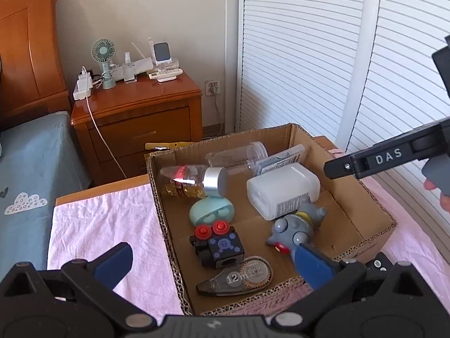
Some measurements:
Distance from the grey toy located at (291, 230) to the black block toy located at (217, 244)? No need to be exact. Spell it out.
=> Nine centimetres.
Please tell me whether the black block toy located at (217, 244) or the nightstand is farther from the camera.
=> The nightstand.
How far apart, point to point, are the nightstand located at (145, 111) and the cardboard box located at (356, 227)? No need to be exact. Spell it out.
=> Seventy-six centimetres.
From this photo, how wide is the black block toy located at (217, 244)? No need to be exact. Spell it out.
=> Five centimetres.
